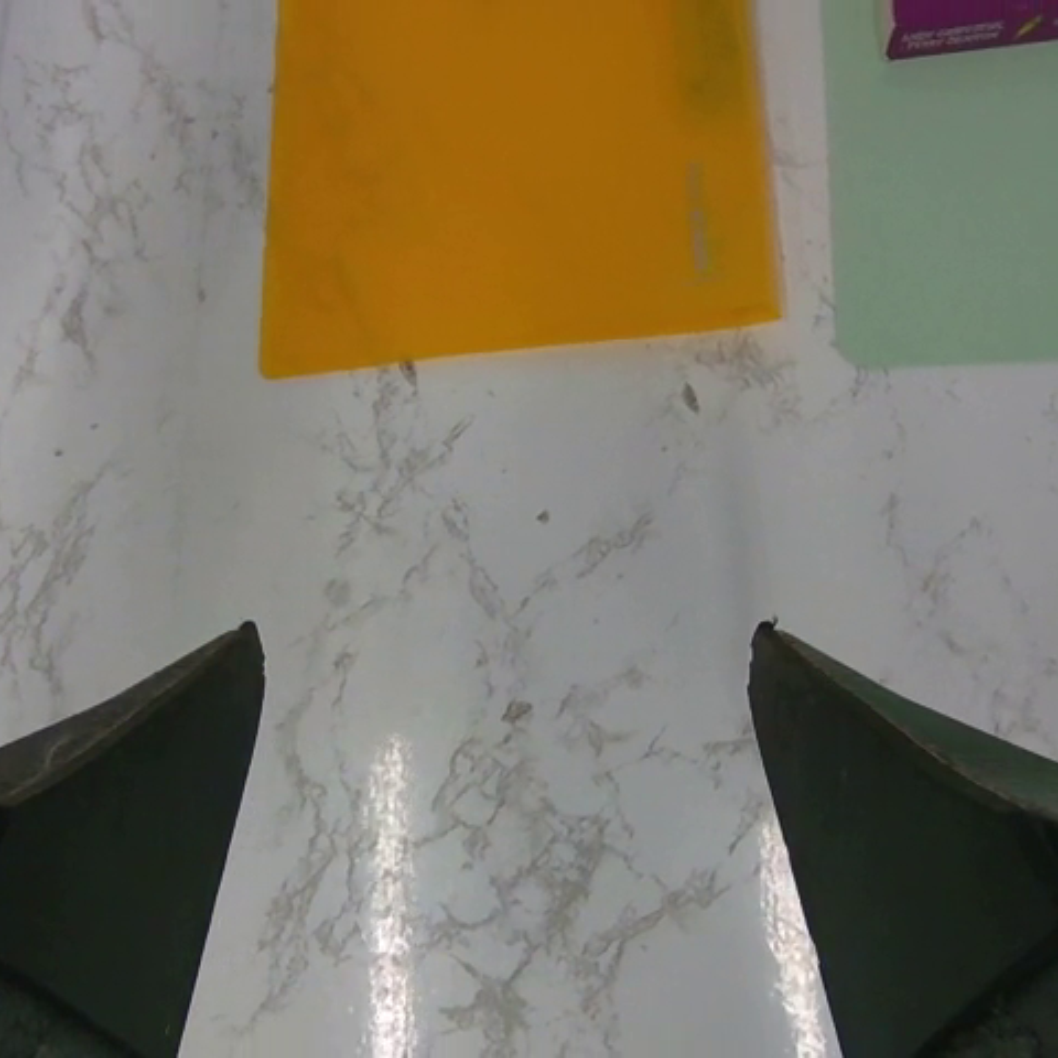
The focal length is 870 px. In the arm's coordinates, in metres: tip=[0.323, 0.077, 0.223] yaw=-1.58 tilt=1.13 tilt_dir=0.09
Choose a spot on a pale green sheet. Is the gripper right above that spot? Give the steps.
Pale green sheet: at (1030, 192)
Going straight down, the gripper lands at: (620, 711)
Gap right in the picture ≈ 0.181 m
Gap up in the picture ≈ 0.207 m
Picture right, in the arm's axes = (cos(yaw), sin(yaw)) = (cos(-1.58), sin(-1.58)) = (-0.009, -1.000)
Picture up, in the arm's axes = (-sin(yaw), cos(yaw)) = (1.000, -0.009)
Move = gap right * picture right + gap up * picture up = 0.181 * (-0.009, -1.000) + 0.207 * (1.000, -0.009) = (0.205, -0.183) m
New position = tip + move = (0.323, 0.077) + (0.205, -0.183) = (0.528, -0.106) m
Distance to move = sqrt(0.205^2 + (-0.183)^2) = 0.275 m
Lined up (within 0.02 m)? 0.275 >= 0.02, so no
